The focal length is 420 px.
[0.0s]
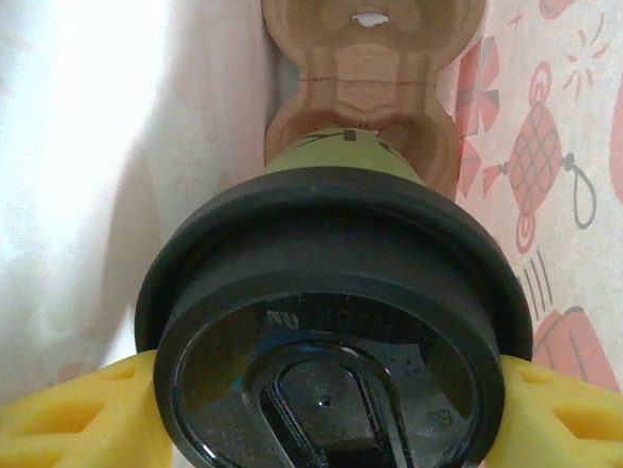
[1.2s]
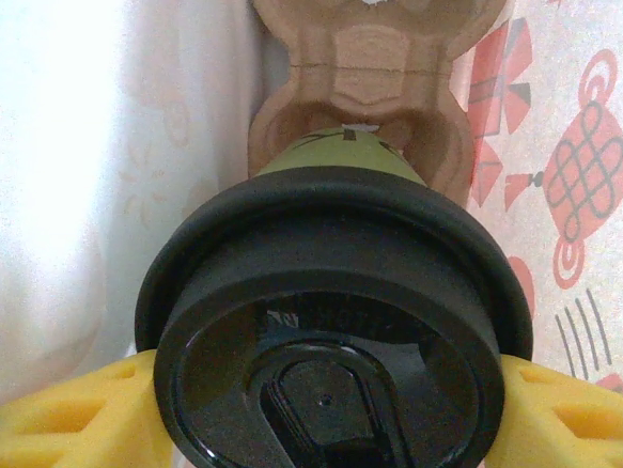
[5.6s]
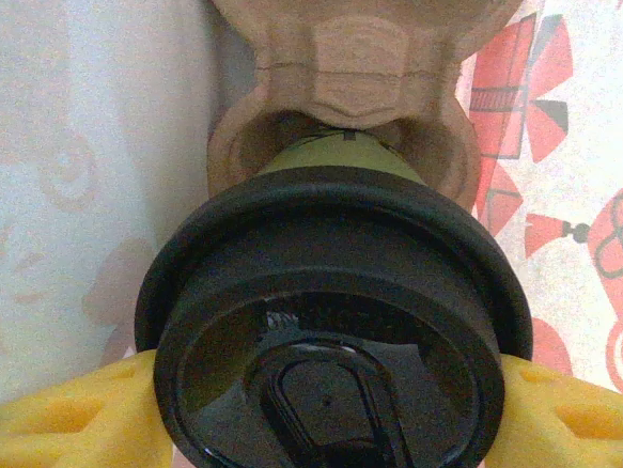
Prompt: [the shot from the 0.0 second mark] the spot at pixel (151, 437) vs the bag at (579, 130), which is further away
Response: The bag at (579, 130).

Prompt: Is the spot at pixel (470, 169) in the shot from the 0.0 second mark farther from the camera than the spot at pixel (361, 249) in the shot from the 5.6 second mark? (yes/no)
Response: Yes.

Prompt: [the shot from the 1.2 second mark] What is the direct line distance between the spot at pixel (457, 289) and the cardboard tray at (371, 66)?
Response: Roughly 5.2 inches.

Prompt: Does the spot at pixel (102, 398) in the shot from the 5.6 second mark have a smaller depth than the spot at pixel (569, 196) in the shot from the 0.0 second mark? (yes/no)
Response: Yes.

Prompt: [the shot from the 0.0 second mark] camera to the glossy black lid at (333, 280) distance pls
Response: Roughly 2.6 inches.

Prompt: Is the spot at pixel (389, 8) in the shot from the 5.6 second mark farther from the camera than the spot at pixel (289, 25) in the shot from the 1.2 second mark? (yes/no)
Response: No.

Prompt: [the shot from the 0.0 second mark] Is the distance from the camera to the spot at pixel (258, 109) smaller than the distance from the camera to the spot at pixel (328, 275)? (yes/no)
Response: No.

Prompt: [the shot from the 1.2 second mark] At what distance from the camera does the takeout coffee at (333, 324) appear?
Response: Roughly 2.9 inches.

